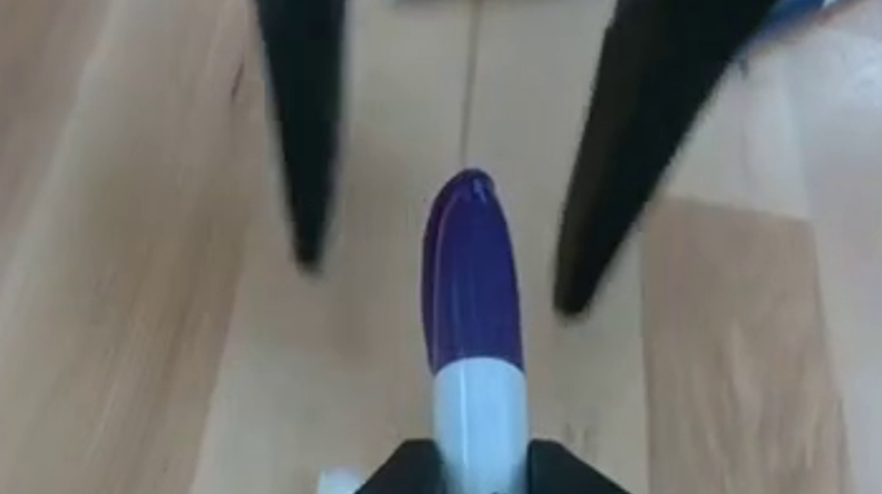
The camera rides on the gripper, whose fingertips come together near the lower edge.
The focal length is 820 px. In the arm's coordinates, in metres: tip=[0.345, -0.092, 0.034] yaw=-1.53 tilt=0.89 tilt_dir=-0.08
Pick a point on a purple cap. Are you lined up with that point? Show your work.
Purple cap: at (472, 283)
Going straight down, the gripper lands at: (486, 483)
Offset right in the image ≈ -0.003 m
Offset up in the image ≈ 0.025 m
Image right, in the arm's axes = (cos(yaw), sin(yaw)) = (cos(-1.53), sin(-1.53)) = (0.041, -0.999)
Image up, in the arm's axes = (-sin(yaw), cos(yaw)) = (0.999, 0.041)
Move = offset right × image right + offset up × image up = -0.003 × (0.041, -0.999) + 0.025 × (0.999, 0.041) = (0.025, 0.004) m
Target = tip + move = (0.345, -0.092) + (0.025, 0.004) = (0.370, -0.088) m
Distance to move = √(0.025² + 0.004²) = 0.025 m
Lined up (within 0.02 m)? 0.025 ≥ 0.02, so no
